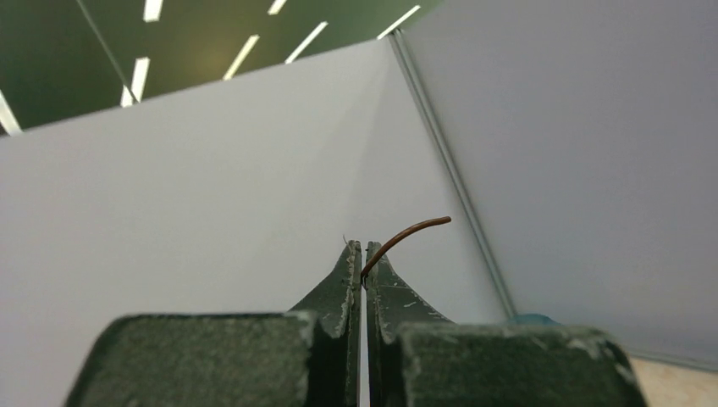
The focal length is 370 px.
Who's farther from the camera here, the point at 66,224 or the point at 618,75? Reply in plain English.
That would be the point at 618,75.
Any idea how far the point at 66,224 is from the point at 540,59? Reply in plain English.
Estimated: 0.934m.
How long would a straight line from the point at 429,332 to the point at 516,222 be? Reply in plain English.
Approximately 1.043m.
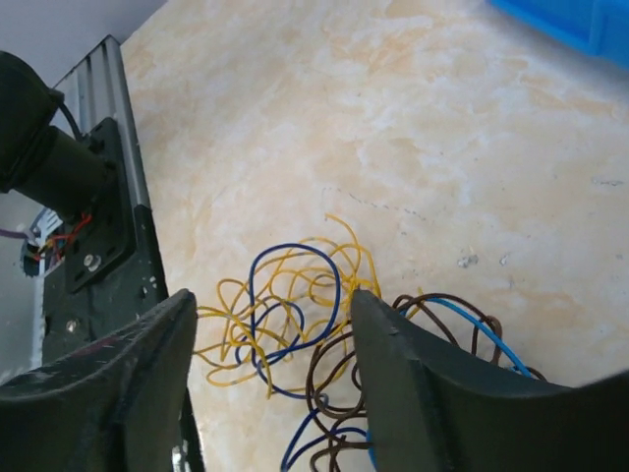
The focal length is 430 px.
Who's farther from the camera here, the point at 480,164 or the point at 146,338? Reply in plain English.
That would be the point at 480,164.
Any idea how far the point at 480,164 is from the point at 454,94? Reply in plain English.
Estimated: 0.052m.
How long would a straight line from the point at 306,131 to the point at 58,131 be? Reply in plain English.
Approximately 0.206m.
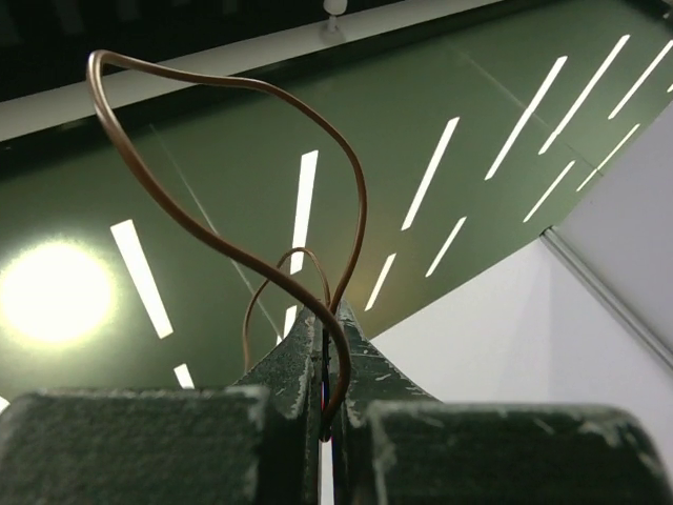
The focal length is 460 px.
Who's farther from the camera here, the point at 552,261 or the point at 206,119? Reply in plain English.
That would be the point at 206,119.
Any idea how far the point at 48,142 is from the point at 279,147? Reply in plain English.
Estimated: 0.745m.
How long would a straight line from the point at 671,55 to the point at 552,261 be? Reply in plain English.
Approximately 2.000m.
